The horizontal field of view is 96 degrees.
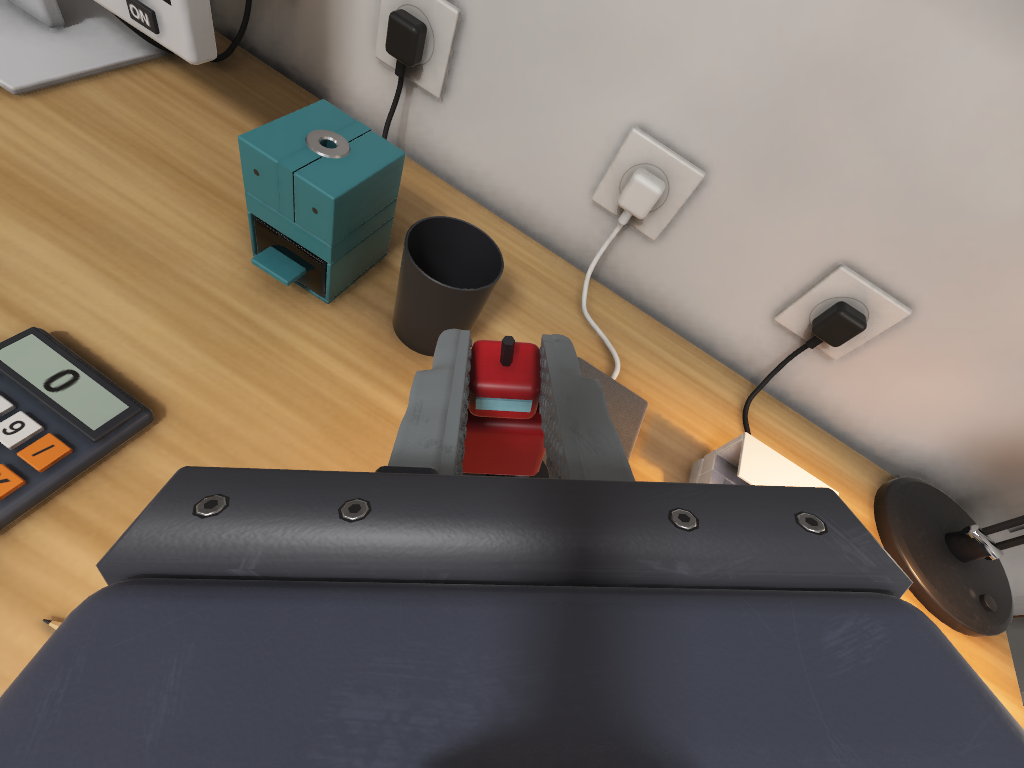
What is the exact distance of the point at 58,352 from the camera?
30.0cm

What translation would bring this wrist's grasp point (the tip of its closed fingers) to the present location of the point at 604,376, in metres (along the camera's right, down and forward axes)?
(0.096, 0.002, 0.307)

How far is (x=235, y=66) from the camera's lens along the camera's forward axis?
53.5 cm

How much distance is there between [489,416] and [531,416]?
14 mm

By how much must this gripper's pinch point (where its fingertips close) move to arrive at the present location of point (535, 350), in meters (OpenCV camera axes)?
(0.010, -0.002, -0.008)

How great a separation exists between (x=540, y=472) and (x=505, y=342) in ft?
0.378

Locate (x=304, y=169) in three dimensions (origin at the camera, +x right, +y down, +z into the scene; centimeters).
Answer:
(-14.6, -15.1, 32.6)

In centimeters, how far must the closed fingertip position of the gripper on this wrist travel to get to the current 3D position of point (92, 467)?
29.5

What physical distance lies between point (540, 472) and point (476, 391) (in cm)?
10.5

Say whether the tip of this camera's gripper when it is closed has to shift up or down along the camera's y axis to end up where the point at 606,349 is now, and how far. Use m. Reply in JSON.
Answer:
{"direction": "up", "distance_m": 0.028}

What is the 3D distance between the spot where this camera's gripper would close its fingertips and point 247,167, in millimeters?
296

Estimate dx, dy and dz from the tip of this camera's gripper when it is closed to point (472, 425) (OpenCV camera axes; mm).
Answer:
(-11, 24, 1)

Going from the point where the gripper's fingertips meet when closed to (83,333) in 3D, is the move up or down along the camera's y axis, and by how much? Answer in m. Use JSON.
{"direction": "up", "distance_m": 0.026}

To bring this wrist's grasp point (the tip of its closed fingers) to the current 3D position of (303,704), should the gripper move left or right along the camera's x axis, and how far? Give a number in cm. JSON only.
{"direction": "left", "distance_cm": 1.8}

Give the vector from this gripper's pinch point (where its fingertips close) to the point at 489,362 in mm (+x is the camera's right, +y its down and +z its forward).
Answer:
(-5, 3, -13)

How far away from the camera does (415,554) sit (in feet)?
0.208

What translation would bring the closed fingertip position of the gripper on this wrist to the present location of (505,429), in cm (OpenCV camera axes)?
(0.0, 2.6, 0.2)

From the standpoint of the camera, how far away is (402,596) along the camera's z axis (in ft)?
0.189

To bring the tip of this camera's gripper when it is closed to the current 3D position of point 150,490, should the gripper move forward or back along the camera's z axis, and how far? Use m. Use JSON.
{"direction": "forward", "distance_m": 0.131}

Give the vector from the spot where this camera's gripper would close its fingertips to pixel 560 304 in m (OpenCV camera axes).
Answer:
(0.057, -0.080, 0.356)
